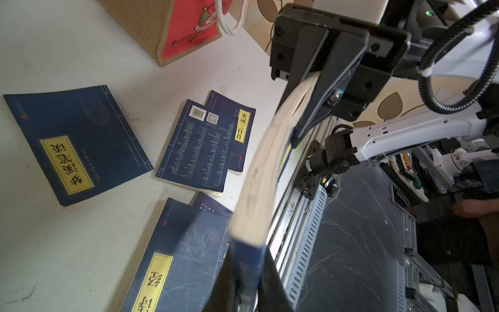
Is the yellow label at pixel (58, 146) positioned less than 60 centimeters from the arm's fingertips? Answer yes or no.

Yes.

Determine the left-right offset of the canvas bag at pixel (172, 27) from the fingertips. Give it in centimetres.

15.8 centimeters to the left, approximately.

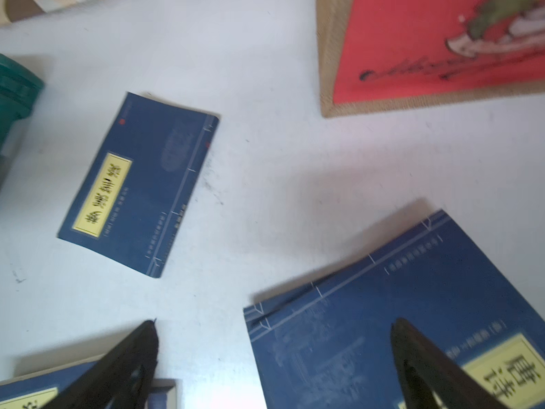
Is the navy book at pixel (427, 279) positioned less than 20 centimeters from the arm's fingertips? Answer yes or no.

Yes.

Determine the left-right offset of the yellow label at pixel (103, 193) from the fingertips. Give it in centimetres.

20.8 centimeters to the left, approximately.

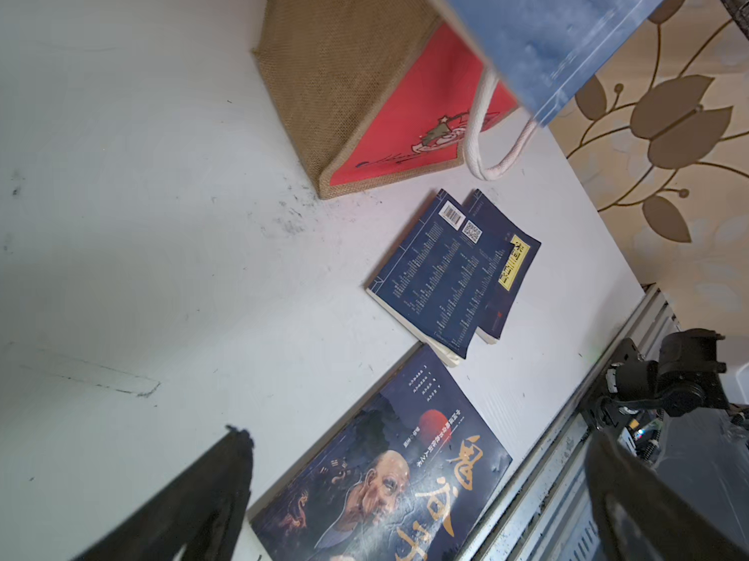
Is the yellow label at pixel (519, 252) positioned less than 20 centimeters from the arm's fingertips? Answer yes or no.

No.

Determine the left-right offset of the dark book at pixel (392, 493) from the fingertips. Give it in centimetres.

2.4 centimeters to the left, approximately.

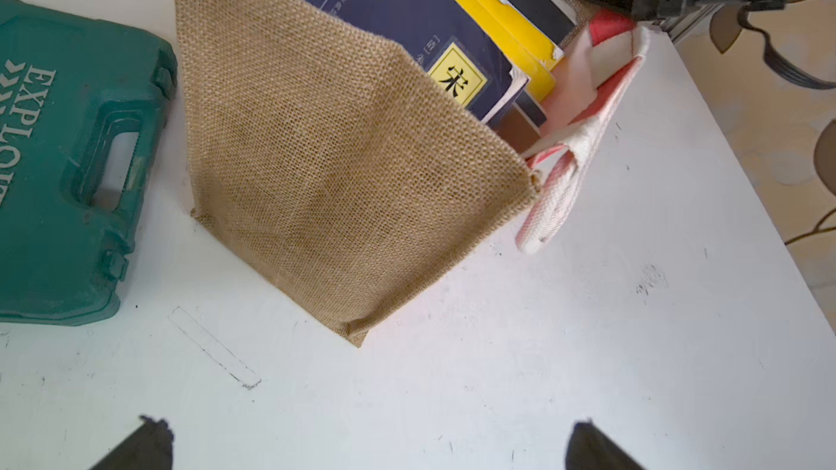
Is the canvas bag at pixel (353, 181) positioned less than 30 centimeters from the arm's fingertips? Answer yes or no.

Yes.

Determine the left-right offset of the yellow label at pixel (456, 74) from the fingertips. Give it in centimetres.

5.8 centimeters to the right, approximately.

